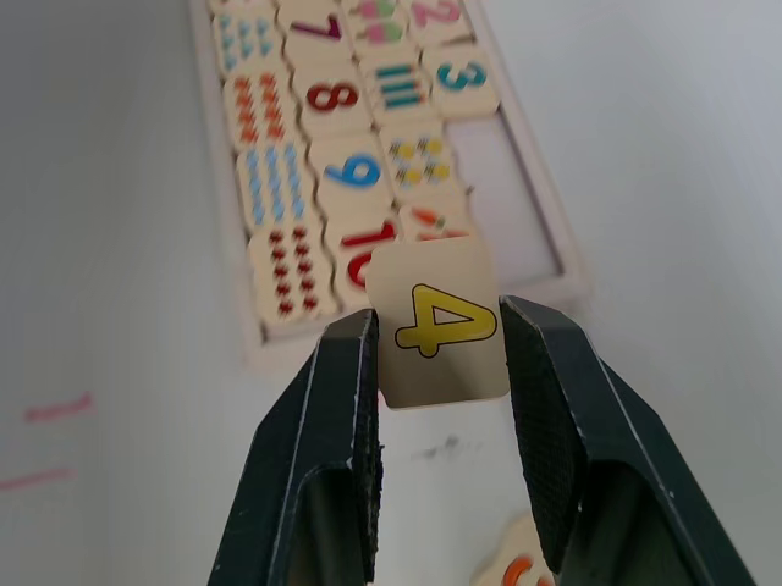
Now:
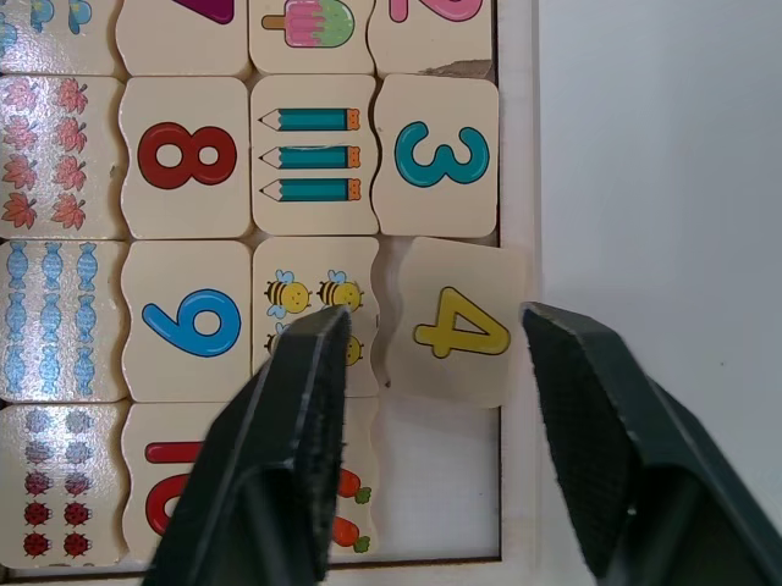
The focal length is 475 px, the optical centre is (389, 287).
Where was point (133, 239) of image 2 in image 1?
[312, 138]
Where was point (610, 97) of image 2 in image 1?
[530, 43]
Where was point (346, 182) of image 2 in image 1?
[416, 95]
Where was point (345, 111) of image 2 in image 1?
[408, 64]
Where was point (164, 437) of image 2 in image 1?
[350, 232]
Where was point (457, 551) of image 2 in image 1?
[533, 269]
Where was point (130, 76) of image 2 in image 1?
[295, 69]
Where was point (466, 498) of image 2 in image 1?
[528, 238]
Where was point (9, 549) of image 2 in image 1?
[267, 321]
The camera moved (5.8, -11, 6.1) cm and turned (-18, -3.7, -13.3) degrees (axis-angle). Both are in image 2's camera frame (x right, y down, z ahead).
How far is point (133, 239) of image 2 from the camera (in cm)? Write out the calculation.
In image 1: (312, 138)
Lens distortion: small
Without the rotation = (312, 138) rotated by (18, 3.7, 13.3) degrees = (394, -61)
Shift in y = -61 − 239 = -300 px
Pixels from centre = -61 − 287 = -348 px
Depth = (focal length × move down − pixels from centre × move ahead) / shift = (475 × (-11) − (-348) × 6.1) / (-300) = (-5225 − (-2122.8)) / (-300) = -3102.2 / (-300) = 10.3 cm
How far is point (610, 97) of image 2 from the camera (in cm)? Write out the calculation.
In image 1: (530, 43)
Lens distortion: small
Without the rotation = (530, 43) rotated by (18, 3.7, 13.3) degrees = (692, -141)
Shift in y = -141 − 97 = -238 px
Pixels from centre = -141 − 287 = -428 px
Depth = (focal length × move down − pixels from centre × move ahead) / shift = (475 × (-11) − (-428) × 6.1) / (-238) = (-5225 − (-2610.8)) / (-238) = -2614.2 / (-238) = 11.0 cm
